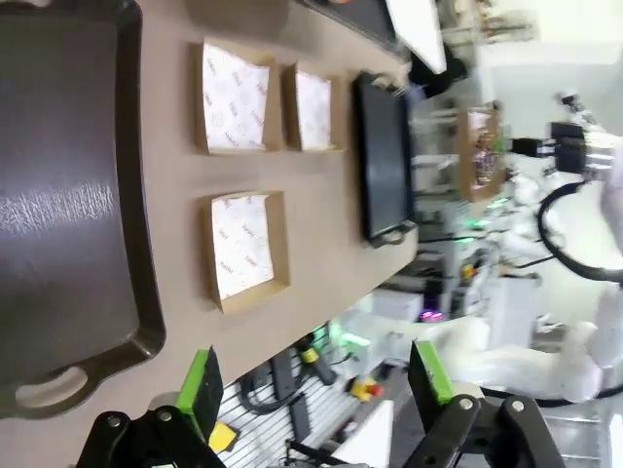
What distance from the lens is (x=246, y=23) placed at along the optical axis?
1.453 feet

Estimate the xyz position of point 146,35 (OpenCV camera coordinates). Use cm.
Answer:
(-18.6, -22.9, 32.2)

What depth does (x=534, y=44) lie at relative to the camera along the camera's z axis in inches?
119.82

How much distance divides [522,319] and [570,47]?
3234mm

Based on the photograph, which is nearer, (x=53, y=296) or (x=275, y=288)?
(x=53, y=296)

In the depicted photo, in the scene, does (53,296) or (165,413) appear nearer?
(165,413)

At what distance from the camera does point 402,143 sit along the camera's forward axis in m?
0.893

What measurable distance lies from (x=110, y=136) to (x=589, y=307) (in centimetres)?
432.4

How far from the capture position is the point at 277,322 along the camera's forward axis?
1.763 ft

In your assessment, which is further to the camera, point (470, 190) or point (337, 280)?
point (337, 280)

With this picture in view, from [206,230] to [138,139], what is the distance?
14.2 centimetres

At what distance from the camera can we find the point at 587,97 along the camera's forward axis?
3.026 meters

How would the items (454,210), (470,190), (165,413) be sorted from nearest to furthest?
(165,413) < (470,190) < (454,210)

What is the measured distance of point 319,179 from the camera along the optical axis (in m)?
0.605

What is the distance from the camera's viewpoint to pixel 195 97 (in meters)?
0.387

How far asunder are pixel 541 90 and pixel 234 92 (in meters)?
4.392

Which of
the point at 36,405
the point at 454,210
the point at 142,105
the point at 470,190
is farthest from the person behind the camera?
the point at 454,210

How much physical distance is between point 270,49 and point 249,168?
195 millimetres

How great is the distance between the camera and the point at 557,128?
45.9 cm

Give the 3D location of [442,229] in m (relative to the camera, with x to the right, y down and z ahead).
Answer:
(0.842, -0.059, 2.153)

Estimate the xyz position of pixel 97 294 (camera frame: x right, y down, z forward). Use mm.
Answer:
(-214, 56, 306)

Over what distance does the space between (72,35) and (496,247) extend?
2.524m

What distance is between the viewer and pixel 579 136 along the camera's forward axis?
43.4 cm
